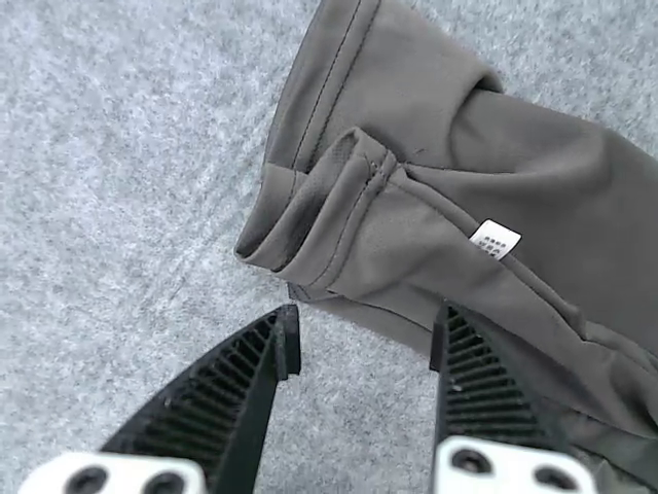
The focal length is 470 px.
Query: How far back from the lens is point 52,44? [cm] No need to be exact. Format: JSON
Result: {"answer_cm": 18}
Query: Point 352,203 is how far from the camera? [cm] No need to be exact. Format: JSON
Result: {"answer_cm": 17}
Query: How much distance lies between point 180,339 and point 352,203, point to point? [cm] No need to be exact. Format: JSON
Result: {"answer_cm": 11}
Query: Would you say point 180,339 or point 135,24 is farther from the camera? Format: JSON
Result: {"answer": "point 180,339"}
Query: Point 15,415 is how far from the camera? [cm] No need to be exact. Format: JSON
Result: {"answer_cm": 22}
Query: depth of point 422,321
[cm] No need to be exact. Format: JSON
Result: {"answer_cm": 20}
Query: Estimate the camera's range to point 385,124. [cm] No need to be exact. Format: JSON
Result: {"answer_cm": 18}
